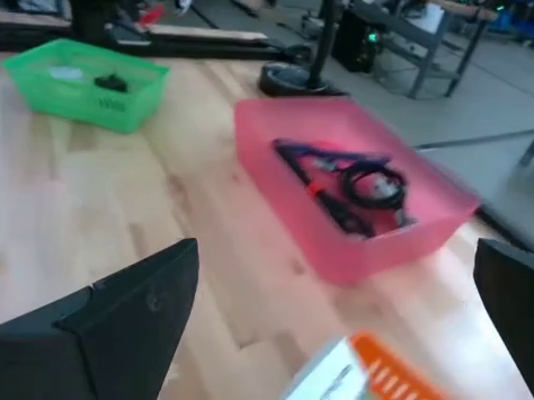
Could you tell me whether the pink bin at (308, 120) would fit into a gap 60 cm wide?
Yes.
I'm wondering how far the pink bin at (308, 120) is from the green bin at (65, 96).
Approx. 30.0 cm.
What's the camera's distance to the pink bin at (308, 120)?
Approx. 52.1 cm.
